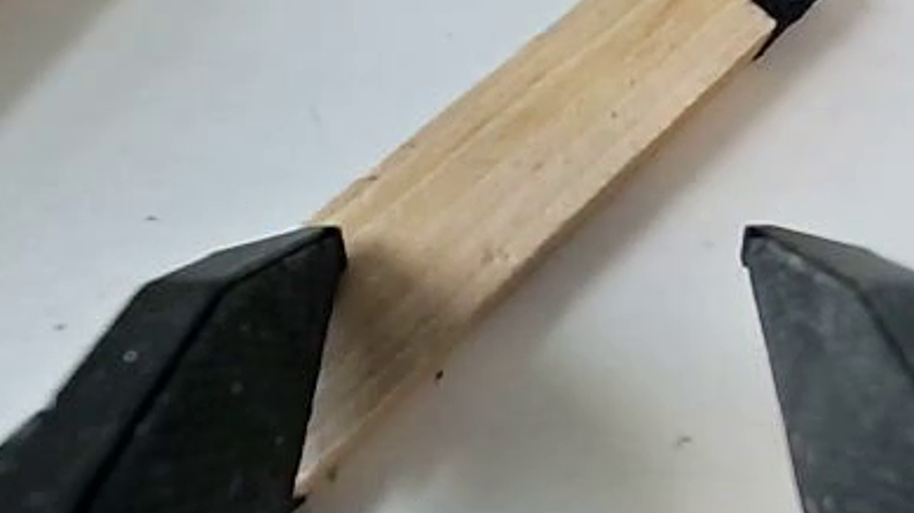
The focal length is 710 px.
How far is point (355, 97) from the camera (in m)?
0.120
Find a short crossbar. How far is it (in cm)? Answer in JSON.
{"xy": [537, 132], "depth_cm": 11.0}
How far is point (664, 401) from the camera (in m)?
0.106
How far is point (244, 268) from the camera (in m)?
0.076
